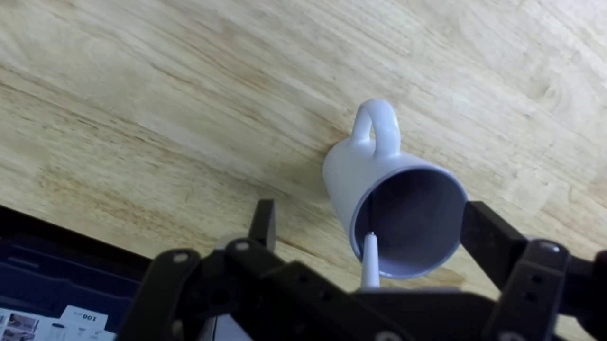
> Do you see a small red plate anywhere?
No.
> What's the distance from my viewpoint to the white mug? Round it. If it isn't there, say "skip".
Approx. 26 cm.
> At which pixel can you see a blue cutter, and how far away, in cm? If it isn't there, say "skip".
skip
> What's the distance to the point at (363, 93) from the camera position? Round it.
Approx. 33 cm.
